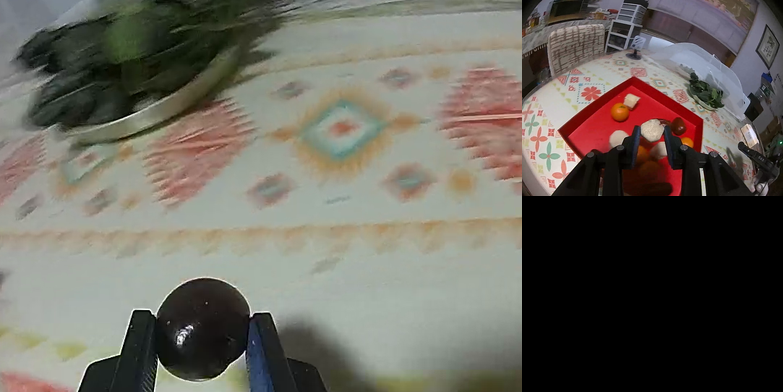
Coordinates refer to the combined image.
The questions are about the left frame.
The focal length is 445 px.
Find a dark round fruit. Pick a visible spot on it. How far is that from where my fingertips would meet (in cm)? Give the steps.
Where the fingertips would meet: pixel (200, 331), depth ~ 12.9 cm
Dark round fruit: pixel (202, 324), depth ~ 11.4 cm
Ahead = object depth - fingertip depth = 11.4 - 12.9 = -1.5 cm
Right of the fingertips ~ 0.0 cm
Down from the fingertips ~ -0.6 cm
Distance = sqrt(ahead**2 + right**2 + down**2) = sqrt((-1.5)**2 + 0.0**2 + (-0.6)**2) = 1.6 cm
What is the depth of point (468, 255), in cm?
15.6
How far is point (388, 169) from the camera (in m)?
0.20
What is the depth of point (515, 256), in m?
0.14
